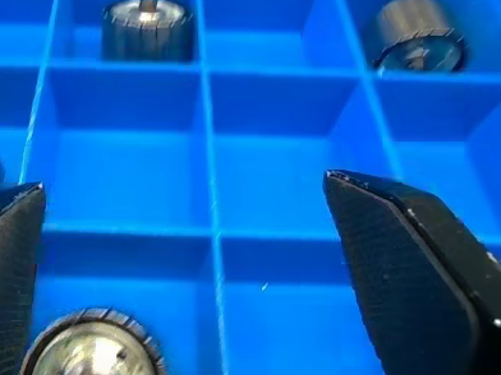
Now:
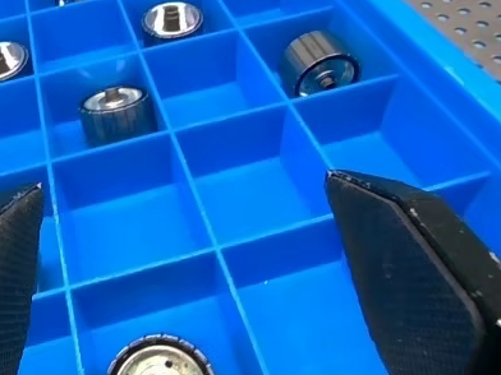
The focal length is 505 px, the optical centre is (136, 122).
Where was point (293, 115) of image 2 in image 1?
[365, 93]
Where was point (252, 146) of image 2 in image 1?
[299, 116]
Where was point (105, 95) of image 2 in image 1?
[139, 4]
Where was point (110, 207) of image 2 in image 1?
[107, 139]
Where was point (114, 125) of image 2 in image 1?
[138, 43]
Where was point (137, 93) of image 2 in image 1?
[178, 13]
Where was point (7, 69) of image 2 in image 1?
out of view
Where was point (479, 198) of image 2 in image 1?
out of view
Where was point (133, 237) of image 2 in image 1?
[122, 183]
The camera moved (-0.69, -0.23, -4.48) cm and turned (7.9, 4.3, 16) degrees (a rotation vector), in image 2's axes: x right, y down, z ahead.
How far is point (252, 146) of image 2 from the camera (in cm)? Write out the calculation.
Match in image 1: (299, 116)
Lens distortion: small
Corrected for the turn = (299, 116) rotated by (-7.9, -4.3, -16) degrees = (261, 146)
Disparity in x = 261 − 252 = 9 px, too small to triangulate
Estimated depth ≈ 22.5 cm
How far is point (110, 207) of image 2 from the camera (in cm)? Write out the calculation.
Match in image 1: (107, 139)
Lens distortion: small
Corrected for the turn = (107, 139) rotated by (-7.9, -4.3, -16) degrees = (84, 222)
Disparity in x = 84 − 110 = -26 px
Pixels from centre = 84 − 136 = -52 px
Depth = (focal length × move right − pixels from centre × move ahead) ÷ disparity = (505 × (-0.69) − (-52) × (-4.48)) ÷ (-26) = (-348.45 − 232.96) ÷ (-26) = -581.41 ÷ (-26) = 22.4 cm
